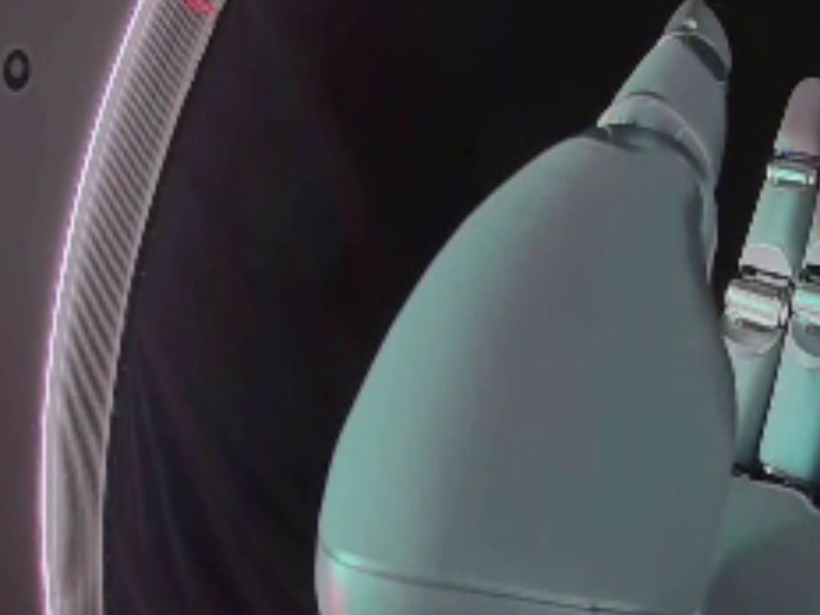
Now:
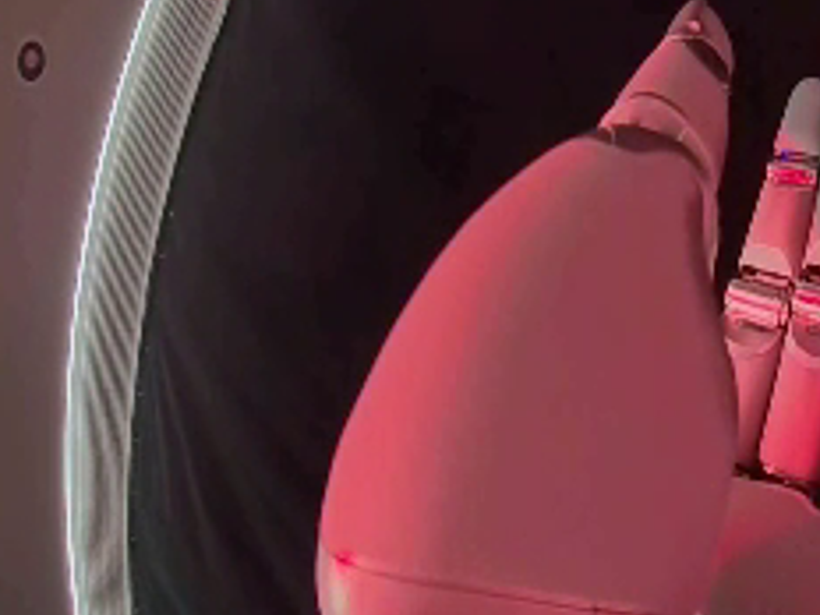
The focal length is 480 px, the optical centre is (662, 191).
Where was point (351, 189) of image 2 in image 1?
[332, 221]
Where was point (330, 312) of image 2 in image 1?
[309, 344]
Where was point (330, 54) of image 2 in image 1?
[315, 82]
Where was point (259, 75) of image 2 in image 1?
[244, 98]
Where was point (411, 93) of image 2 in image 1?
[394, 128]
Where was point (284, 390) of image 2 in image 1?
[261, 419]
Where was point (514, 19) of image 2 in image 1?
[498, 59]
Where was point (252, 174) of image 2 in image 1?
[234, 198]
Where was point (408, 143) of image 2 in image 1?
[390, 179]
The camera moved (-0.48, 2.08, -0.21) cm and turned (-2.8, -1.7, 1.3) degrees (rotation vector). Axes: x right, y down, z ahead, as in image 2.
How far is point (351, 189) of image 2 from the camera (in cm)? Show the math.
In image 1: (332, 221)
Lens distortion: too large to triangulate
Depth ≈ 65.7 cm
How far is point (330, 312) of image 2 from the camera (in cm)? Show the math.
In image 1: (309, 344)
Lens distortion: too large to triangulate
Depth ≈ 63.5 cm
